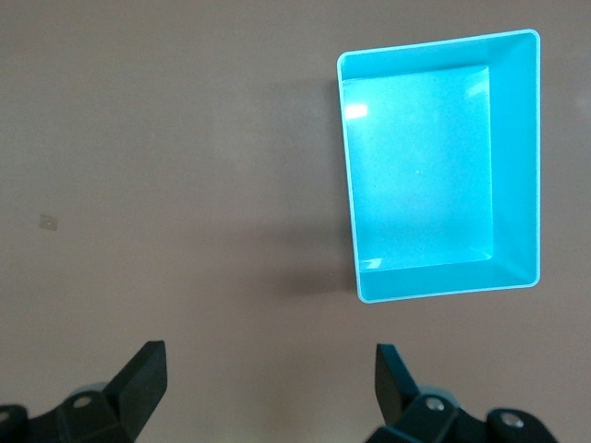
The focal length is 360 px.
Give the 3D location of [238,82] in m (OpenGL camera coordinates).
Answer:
(-0.088, 0.209, -0.531)

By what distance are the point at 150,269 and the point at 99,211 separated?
122 mm

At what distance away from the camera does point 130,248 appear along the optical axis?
0.577 m

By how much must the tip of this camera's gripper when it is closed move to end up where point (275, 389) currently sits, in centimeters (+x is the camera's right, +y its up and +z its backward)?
(-2.7, -22.7, -44.8)

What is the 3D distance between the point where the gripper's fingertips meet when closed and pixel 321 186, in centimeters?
40.9

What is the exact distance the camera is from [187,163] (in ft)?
1.811

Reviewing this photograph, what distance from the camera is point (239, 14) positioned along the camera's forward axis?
515 millimetres

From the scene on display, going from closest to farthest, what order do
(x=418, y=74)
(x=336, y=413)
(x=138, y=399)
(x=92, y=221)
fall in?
(x=138, y=399), (x=418, y=74), (x=92, y=221), (x=336, y=413)

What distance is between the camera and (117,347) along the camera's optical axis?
0.606 meters

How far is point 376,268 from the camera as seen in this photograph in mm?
575

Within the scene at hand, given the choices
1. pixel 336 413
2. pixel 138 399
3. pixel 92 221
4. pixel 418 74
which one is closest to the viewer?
pixel 138 399

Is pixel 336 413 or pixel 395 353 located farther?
pixel 336 413

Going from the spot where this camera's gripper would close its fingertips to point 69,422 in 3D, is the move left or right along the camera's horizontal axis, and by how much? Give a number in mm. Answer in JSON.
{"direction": "left", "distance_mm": 52}

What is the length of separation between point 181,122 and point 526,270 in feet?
1.779

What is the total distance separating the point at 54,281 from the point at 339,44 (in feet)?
1.936

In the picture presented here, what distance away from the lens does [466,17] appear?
1.669 ft

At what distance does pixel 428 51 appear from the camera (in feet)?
1.465

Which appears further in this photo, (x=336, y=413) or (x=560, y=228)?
(x=336, y=413)

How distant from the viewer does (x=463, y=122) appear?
0.534 metres

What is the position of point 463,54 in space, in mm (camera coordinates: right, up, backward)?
(220, 224, -472)

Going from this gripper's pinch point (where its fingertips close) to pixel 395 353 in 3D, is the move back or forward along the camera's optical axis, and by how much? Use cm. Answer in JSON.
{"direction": "back", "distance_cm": 2.9}

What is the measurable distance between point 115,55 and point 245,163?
24.9 centimetres

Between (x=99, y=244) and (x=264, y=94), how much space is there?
35.7 cm

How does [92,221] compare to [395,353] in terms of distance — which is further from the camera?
[92,221]

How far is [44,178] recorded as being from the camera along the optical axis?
1.842 ft

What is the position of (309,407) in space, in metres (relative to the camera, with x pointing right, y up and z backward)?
(0.021, -0.320, -0.615)
